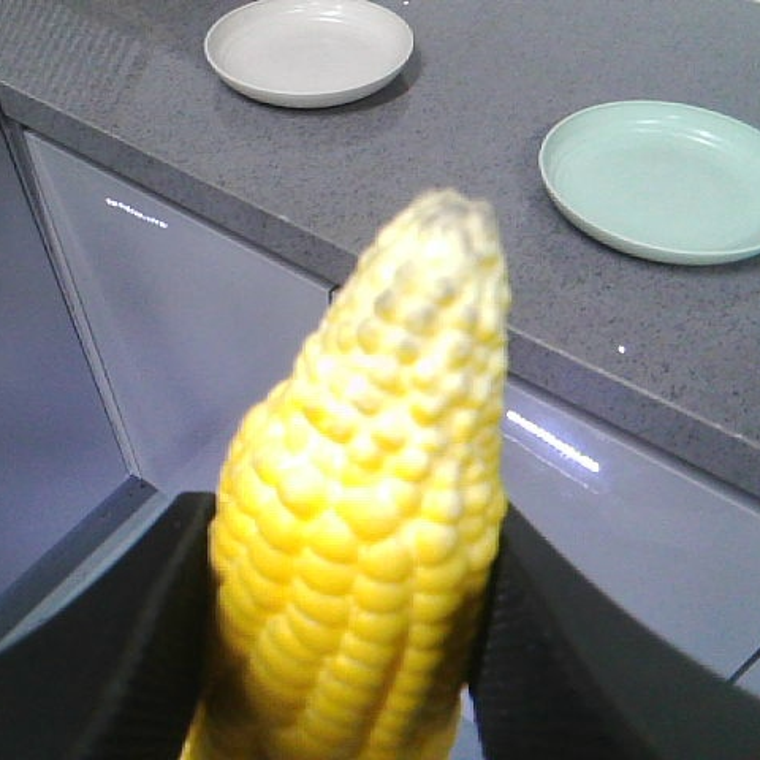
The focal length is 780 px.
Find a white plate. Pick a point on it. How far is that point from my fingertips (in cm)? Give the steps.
Where the fingertips would meet: pixel (347, 546), depth: about 12.0 cm
White plate: pixel (298, 54), depth: about 78.1 cm
Ahead = object depth - fingertip depth = 78.1 - 12.0 = 66.1 cm
Right of the fingertips: about -4.9 cm
Down from the fingertips: about -32.6 cm
Total distance = sqrt(ahead^2 + right^2 + down^2) = sqrt(66.1^2 + (-4.9)^2 + (-32.6)^2) = 73.9 cm
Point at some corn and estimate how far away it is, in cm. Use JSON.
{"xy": [353, 534], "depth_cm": 9.1}
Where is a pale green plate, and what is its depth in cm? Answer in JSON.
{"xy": [673, 182], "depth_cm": 63.2}
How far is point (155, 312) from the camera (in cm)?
88.8
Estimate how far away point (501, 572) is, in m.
0.097
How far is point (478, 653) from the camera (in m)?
0.105
